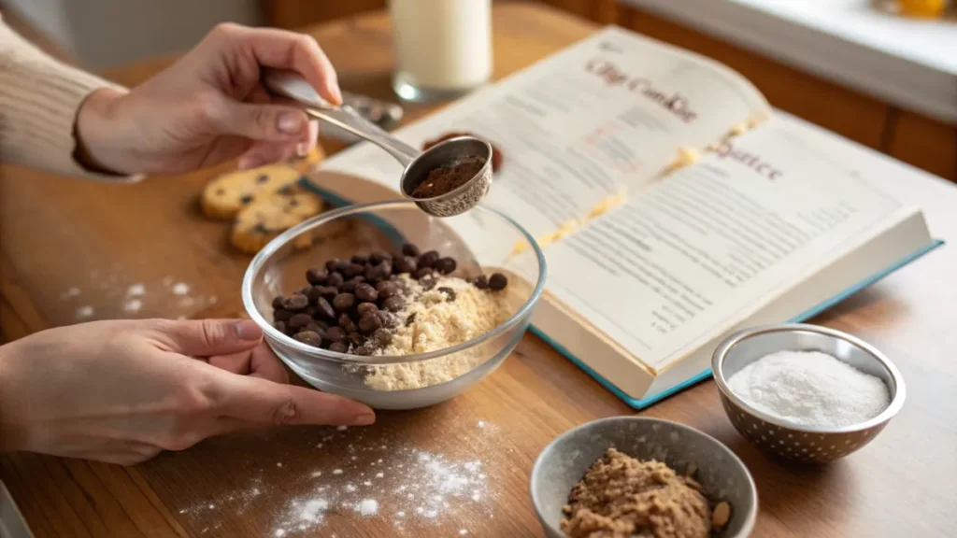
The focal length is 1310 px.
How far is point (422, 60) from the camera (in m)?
0.96
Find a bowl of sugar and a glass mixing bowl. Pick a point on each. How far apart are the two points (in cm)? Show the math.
Bowl of sugar: at (805, 390), depth ~ 61.4 cm
Glass mixing bowl: at (389, 234), depth ~ 75.0 cm
Difference in the image plane ~ 21.8 cm
Depth difference = 75.0 - 61.4 = 13.6 cm
Distance = sqrt(difference in the image plane**2 + depth difference**2) = sqrt(21.8**2 + 13.6**2) = 25.7 cm
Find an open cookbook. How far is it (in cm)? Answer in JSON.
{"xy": [658, 208], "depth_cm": 76.7}
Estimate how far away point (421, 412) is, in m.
0.66
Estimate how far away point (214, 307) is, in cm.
74.0
